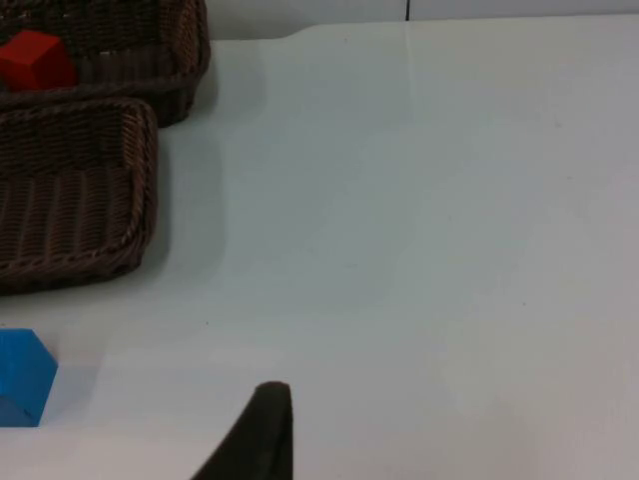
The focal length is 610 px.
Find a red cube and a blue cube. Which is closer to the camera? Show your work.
Red cube: at (37, 60), depth ≈ 58.4 cm
Blue cube: at (23, 374), depth ≈ 39.8 cm
Comparison: 39.8 < 58.4
Closer to the camera: blue cube
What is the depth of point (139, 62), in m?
0.671
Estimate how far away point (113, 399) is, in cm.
42.7
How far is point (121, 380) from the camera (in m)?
0.436
